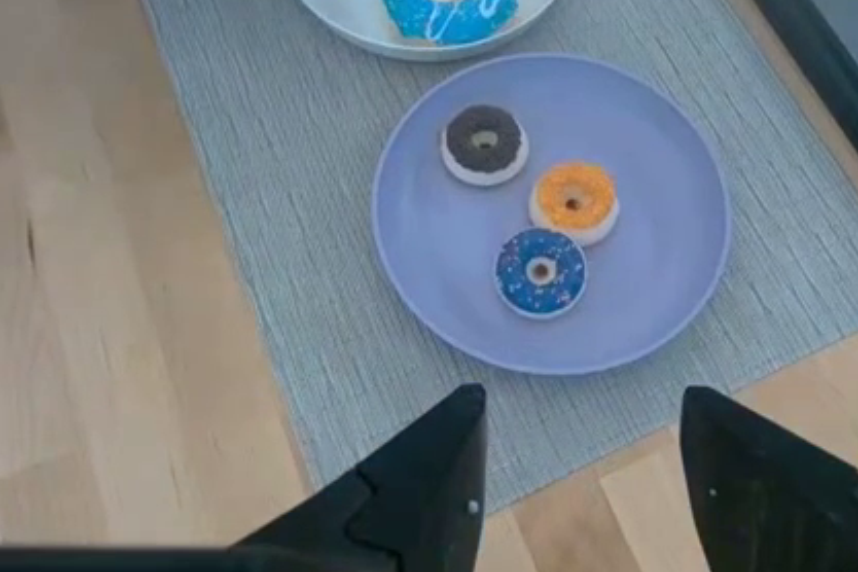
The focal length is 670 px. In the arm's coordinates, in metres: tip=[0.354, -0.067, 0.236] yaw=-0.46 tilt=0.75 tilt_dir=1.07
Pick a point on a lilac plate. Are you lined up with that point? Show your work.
Lilac plate: pixel (673, 262)
Going straight down, the gripper lands at: (521, 546)
Error right in the image ≈ 0.087 m
Error up in the image ≈ 0.154 m
Image right, in the arm's axes = (cos(yaw), sin(yaw)) = (cos(-0.46), sin(-0.46)) = (0.896, -0.444)
Image up, in the arm's axes = (-sin(yaw), cos(yaw)) = (0.444, 0.896)
Move = error right * image right + error up * image up = 0.087 * (0.896, -0.444) + 0.154 * (0.444, 0.896) = (0.146, 0.099) m
Goal = tip + move = (0.354, -0.067) + (0.146, 0.099) = (0.500, 0.032) m
Length of the move = sqrt(0.146^2 + 0.099^2) = 0.176 m
Lined up (within 0.02 m)? 0.176 >= 0.02, so no
